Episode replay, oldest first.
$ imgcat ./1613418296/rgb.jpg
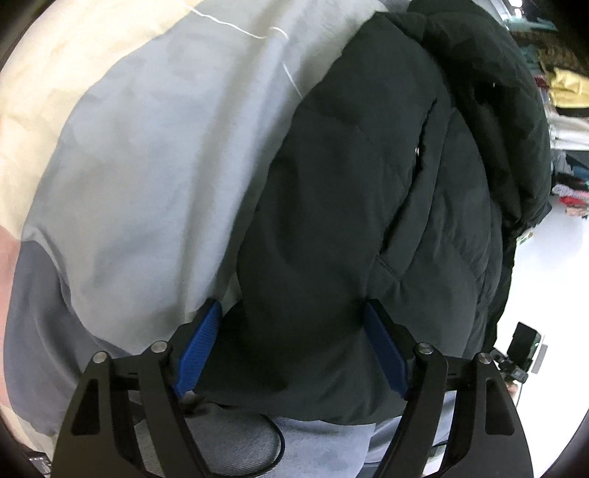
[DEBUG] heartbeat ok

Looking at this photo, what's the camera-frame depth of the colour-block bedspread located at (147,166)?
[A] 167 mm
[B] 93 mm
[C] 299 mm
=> [B]
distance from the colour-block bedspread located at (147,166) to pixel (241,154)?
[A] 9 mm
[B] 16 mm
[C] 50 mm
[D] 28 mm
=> [C]
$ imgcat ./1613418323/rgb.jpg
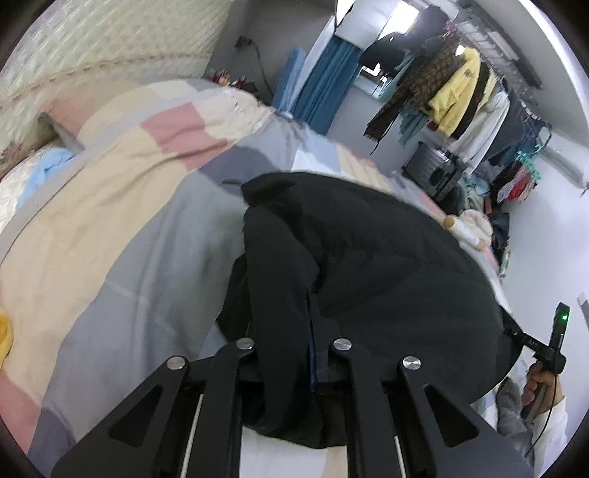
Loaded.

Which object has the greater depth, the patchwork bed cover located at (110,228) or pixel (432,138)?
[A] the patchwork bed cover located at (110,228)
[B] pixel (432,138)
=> [B]
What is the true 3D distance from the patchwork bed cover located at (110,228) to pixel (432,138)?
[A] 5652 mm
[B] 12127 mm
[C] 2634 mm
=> [C]
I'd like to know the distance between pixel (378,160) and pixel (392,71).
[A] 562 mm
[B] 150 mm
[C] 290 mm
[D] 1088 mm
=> [D]
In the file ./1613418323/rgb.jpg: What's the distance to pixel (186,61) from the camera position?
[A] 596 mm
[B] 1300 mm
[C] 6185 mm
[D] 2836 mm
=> [A]
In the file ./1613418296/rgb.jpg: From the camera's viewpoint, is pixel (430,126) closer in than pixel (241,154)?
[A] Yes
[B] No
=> [B]
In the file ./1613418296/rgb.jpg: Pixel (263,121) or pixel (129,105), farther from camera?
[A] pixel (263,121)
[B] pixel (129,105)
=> [A]
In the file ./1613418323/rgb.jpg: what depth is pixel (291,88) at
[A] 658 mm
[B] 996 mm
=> [B]
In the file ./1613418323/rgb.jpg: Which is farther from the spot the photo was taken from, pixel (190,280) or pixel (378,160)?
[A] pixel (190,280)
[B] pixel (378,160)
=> [B]
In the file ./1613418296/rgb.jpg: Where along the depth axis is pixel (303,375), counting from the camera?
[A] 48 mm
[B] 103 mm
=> [B]
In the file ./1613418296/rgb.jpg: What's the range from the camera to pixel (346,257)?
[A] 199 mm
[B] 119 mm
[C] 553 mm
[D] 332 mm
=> [B]
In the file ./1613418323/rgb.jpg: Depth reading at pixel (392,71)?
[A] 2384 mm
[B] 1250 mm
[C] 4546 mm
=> [B]
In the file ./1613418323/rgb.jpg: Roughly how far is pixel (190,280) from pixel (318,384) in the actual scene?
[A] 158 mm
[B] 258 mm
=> [A]
